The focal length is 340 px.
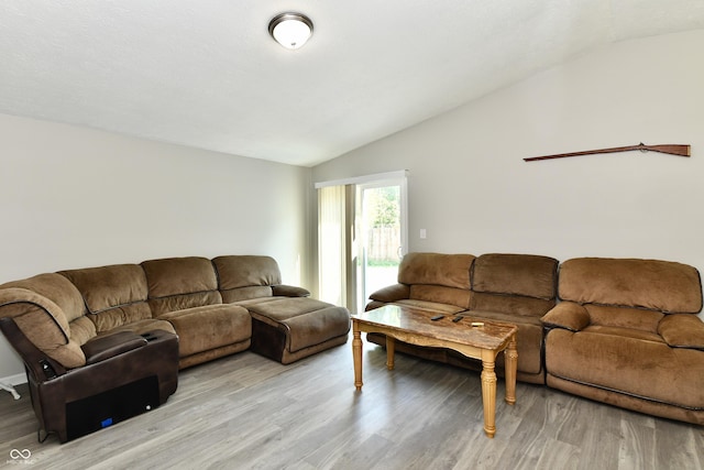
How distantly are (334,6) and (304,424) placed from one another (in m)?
2.69

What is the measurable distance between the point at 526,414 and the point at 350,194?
10.7 ft

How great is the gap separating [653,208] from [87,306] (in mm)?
5004

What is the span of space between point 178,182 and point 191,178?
168 millimetres

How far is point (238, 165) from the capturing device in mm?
4562

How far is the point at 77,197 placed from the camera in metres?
3.21

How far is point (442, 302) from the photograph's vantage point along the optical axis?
369 cm

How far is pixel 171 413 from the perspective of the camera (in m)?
2.39

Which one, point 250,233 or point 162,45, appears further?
point 250,233

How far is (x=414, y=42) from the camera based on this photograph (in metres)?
2.59

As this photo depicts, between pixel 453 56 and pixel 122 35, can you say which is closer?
pixel 122 35

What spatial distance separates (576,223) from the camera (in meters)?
3.28

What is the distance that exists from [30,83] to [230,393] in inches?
109

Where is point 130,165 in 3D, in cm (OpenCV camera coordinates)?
(-235, -73, 357)

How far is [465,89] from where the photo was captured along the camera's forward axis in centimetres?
358

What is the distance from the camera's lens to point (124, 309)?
319 centimetres

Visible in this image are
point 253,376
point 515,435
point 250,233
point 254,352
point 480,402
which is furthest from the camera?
point 250,233

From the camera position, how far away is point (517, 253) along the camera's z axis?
11.8ft

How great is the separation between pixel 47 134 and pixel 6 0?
1630mm

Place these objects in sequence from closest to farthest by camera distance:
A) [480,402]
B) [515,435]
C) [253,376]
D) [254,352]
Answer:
[515,435], [480,402], [253,376], [254,352]

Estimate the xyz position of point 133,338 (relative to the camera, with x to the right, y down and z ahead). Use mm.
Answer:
(-1566, 742, 2418)

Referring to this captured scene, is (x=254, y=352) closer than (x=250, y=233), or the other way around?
(x=254, y=352)

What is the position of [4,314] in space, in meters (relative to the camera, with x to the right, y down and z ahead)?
(-1.88, 0.43, 1.82)
